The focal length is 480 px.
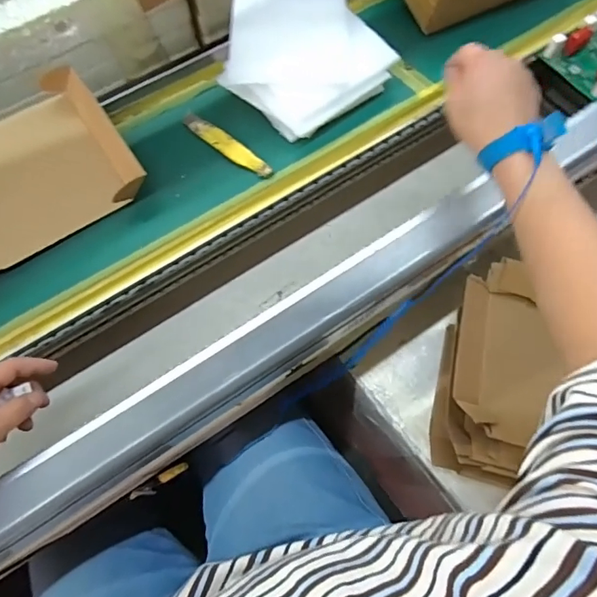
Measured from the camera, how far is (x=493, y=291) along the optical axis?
1.904 ft

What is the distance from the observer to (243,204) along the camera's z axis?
48.7 centimetres

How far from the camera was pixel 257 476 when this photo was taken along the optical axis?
1.819 feet

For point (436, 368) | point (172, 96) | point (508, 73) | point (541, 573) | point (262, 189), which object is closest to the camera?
point (541, 573)

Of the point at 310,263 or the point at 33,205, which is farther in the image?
the point at 310,263

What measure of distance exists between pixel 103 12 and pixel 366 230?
0.419 metres

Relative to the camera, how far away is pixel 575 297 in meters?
0.380

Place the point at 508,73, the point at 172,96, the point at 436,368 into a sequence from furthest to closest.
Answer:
the point at 436,368
the point at 172,96
the point at 508,73

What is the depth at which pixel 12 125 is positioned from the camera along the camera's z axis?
488mm

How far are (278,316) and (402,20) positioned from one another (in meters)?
0.410

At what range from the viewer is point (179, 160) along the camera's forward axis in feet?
1.664

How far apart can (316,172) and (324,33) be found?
0.155 m

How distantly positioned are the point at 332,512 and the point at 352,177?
0.375m

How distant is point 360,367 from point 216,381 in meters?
0.268

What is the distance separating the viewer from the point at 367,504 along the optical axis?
558 millimetres

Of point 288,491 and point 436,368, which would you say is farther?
point 436,368

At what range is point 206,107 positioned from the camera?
1.756ft

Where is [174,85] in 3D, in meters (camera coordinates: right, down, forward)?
(-0.146, -0.252, 0.546)

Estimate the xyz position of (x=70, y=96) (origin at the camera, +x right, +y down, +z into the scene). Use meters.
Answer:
(-0.245, -0.218, 0.497)

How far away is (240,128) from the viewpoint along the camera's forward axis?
0.521 metres

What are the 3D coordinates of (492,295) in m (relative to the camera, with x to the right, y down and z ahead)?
(0.234, -0.005, 0.580)

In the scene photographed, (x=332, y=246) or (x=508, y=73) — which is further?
(x=332, y=246)

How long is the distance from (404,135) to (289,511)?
441mm
